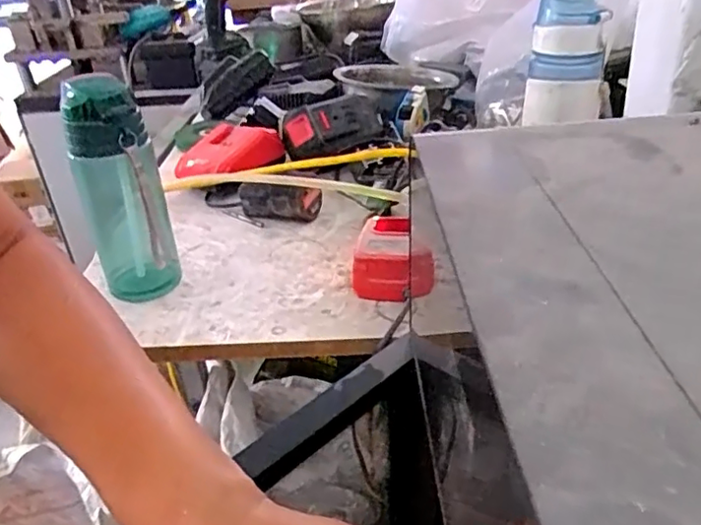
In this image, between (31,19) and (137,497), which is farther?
(31,19)

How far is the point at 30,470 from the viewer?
852mm

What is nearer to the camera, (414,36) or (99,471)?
(99,471)

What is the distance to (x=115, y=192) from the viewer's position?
52.2 centimetres

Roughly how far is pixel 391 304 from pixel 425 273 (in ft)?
0.13

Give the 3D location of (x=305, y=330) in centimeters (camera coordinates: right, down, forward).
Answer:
(-3.8, 5.7, 50.8)

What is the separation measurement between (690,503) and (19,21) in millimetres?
1763

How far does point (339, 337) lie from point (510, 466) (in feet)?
0.64

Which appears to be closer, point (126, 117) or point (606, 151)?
point (606, 151)

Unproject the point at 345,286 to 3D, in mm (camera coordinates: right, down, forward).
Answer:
(-5, 22, 564)

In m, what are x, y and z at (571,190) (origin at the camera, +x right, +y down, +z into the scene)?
(0.089, -0.029, 0.248)

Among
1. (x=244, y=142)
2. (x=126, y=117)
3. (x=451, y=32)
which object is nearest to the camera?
(x=126, y=117)

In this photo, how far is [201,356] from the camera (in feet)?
1.65

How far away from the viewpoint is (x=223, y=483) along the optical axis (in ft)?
0.89

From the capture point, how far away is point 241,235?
0.66m

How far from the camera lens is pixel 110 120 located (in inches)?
18.99

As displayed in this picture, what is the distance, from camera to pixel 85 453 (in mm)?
278

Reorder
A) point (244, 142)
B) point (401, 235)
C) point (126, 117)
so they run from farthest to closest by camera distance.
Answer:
point (244, 142) → point (401, 235) → point (126, 117)

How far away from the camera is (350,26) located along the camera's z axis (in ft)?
4.13

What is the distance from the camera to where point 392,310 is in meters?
0.53

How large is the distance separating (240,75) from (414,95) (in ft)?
1.06

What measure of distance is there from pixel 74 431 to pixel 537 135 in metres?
0.26

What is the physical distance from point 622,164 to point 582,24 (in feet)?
1.10
